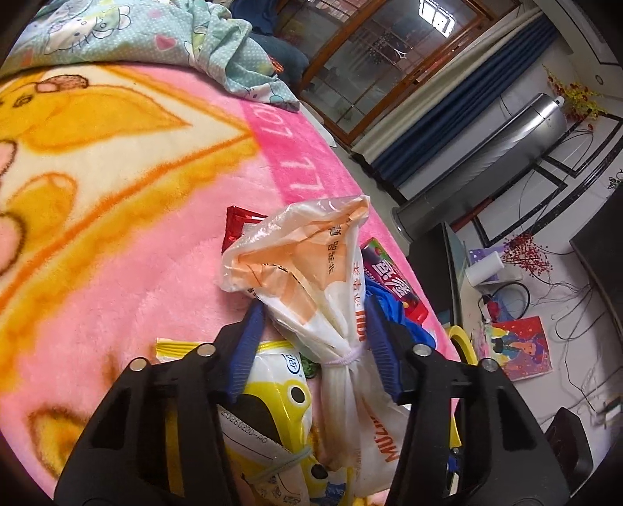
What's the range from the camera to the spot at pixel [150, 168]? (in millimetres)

134 millimetres

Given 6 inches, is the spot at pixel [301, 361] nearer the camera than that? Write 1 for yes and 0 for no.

1

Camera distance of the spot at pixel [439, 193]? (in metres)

1.615 metres

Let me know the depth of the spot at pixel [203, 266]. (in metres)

0.128 metres

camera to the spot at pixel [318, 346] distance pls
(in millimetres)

105 millimetres

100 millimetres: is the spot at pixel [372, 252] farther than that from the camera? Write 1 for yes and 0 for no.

1

